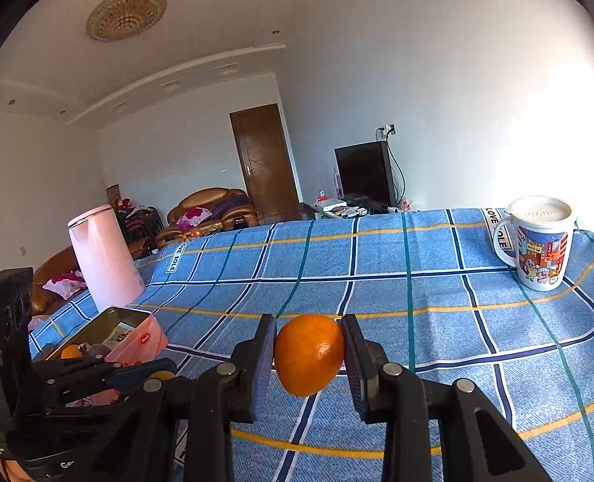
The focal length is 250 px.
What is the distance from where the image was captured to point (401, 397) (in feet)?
0.19

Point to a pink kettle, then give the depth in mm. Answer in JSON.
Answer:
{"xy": [103, 257], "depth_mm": 396}

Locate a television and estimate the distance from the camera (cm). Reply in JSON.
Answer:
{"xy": [364, 176], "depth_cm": 175.3}

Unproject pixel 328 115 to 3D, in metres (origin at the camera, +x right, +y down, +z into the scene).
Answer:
(0.325, -1.358, 2.416)

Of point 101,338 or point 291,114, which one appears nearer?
point 101,338

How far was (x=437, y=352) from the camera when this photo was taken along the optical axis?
0.17 m

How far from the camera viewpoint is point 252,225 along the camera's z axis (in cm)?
344.2

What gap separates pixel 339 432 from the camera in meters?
0.13

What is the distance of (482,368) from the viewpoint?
0.14 m

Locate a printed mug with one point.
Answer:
(540, 245)

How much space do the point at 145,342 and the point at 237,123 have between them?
4502 mm

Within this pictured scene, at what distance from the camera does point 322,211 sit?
2223 mm

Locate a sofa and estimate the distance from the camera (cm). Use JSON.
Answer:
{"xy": [205, 197], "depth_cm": 373.9}

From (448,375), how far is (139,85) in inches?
169.28

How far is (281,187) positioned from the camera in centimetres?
455.8

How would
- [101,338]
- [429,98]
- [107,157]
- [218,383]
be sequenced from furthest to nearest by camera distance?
[107,157] → [429,98] → [101,338] → [218,383]

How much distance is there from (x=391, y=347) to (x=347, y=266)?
6.33 inches

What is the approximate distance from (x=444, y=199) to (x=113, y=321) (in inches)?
59.43

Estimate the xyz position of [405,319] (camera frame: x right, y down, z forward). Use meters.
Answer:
(0.112, 0.080, 0.230)

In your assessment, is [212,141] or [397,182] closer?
[397,182]

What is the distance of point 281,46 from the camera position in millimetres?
2911
